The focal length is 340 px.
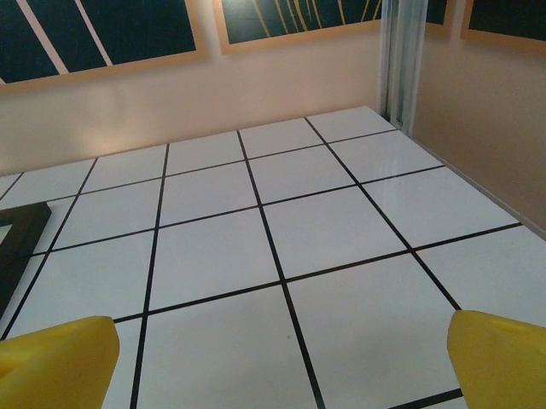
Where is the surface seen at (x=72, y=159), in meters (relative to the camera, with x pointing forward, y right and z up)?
(0.467, -0.280, 0.068)

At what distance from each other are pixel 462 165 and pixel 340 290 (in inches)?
10.58

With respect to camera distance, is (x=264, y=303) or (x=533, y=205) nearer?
(x=264, y=303)

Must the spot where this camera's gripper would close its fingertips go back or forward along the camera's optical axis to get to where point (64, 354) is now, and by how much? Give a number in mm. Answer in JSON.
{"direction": "back", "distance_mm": 20}

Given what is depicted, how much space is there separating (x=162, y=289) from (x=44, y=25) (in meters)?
0.346

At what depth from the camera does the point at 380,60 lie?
0.480 m

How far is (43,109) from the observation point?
0.425 meters

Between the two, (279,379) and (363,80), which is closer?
(279,379)

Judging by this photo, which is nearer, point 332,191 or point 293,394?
point 293,394

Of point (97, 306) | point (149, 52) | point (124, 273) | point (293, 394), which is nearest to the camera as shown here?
point (293, 394)

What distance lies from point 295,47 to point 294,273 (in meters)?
0.330

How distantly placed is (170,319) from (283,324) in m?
0.078

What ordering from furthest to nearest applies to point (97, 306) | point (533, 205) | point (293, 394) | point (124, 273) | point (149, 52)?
point (149, 52)
point (533, 205)
point (124, 273)
point (97, 306)
point (293, 394)

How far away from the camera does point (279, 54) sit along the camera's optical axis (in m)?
0.448

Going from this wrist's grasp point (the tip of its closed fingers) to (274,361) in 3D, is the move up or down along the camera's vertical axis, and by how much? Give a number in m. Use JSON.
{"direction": "down", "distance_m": 0.055}

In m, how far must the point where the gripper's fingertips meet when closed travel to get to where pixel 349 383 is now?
0.113

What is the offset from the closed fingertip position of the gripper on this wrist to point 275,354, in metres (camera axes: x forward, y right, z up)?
(0.106, -0.001, -0.053)

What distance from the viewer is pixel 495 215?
10.76 inches

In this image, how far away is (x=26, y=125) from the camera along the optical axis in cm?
43.1

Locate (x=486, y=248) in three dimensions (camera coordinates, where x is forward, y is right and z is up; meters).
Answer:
(0.246, 0.157, -0.030)

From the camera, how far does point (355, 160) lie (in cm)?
37.4

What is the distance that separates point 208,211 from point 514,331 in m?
0.280

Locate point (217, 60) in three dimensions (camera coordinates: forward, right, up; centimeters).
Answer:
(43.6, -7.2, 19.3)

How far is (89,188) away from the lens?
15.55 inches

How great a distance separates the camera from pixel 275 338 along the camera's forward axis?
207 millimetres

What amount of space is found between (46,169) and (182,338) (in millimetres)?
371

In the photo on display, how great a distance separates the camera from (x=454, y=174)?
1.078ft
